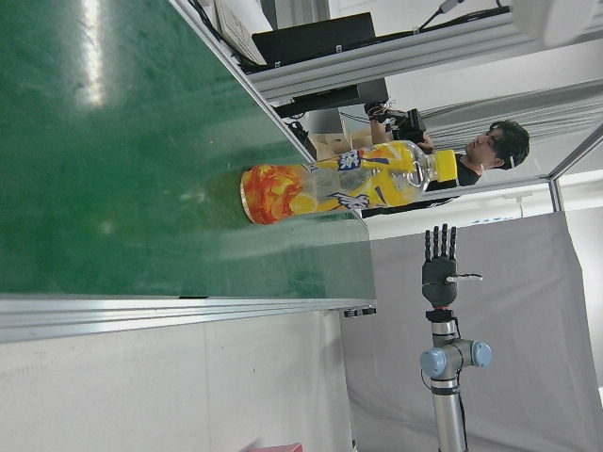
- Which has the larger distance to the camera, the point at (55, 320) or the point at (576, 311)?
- I think the point at (576, 311).
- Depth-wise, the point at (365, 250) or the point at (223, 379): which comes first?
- the point at (223, 379)
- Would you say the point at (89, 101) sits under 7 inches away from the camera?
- Nope
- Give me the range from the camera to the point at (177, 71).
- Close to 14.1 inches.
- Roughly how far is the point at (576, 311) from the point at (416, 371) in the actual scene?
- Just about 25.1 inches.
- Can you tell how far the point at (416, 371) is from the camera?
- Estimated at 69.3 inches.
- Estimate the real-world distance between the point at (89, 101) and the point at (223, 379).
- Looks like 25.9 inches.
